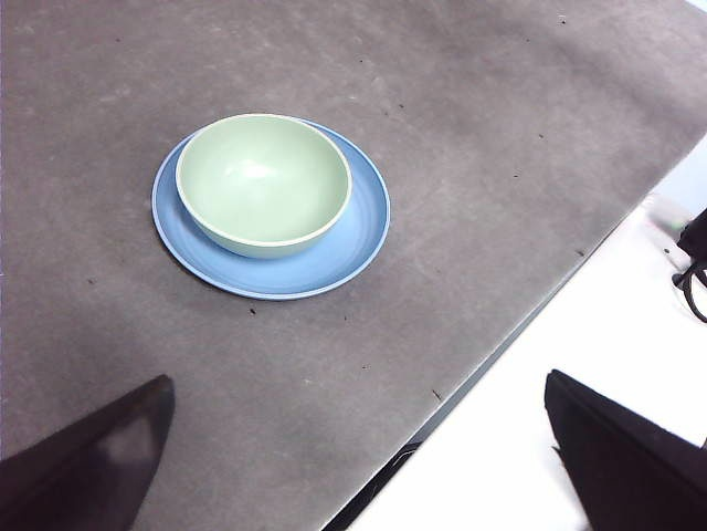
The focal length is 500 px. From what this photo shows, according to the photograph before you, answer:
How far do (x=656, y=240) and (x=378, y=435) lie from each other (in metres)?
0.36

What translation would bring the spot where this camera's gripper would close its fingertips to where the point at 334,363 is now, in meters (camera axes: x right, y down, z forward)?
(-0.023, 0.046, 0.265)

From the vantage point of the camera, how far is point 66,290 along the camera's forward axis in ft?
1.26

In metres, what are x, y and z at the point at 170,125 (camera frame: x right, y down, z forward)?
(-0.187, -0.137, 0.492)

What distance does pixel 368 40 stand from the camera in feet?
2.05

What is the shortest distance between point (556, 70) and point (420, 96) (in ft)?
0.70

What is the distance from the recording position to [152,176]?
1.498 feet

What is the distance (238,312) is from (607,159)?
45.6 cm

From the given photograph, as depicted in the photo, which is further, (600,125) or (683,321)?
(600,125)

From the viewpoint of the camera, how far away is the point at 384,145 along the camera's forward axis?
20.85 inches

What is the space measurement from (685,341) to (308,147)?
15.16 inches

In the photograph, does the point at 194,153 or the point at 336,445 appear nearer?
the point at 336,445

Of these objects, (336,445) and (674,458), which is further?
(336,445)

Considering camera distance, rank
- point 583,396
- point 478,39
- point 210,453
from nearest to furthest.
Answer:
point 583,396
point 210,453
point 478,39

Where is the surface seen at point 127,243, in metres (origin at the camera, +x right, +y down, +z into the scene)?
(-0.193, -0.018, 0.414)

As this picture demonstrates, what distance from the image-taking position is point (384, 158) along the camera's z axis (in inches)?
20.45

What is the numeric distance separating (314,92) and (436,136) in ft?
0.47

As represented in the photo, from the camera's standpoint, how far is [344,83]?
22.55 inches

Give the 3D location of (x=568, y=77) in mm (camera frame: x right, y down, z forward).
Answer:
(271, -247, 662)

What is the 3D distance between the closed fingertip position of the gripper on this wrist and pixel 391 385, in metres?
0.27

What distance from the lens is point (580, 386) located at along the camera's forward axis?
110 millimetres

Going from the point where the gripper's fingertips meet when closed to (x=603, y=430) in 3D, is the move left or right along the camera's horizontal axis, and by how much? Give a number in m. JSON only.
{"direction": "right", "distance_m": 0.045}

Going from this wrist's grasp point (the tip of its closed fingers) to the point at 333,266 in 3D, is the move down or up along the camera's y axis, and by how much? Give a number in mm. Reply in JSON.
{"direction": "up", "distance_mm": 30}

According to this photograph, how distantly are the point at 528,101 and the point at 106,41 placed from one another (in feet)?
1.59

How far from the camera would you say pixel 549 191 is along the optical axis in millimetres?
538

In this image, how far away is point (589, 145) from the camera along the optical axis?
0.59 meters

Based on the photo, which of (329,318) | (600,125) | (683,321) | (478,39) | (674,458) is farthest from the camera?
(478,39)
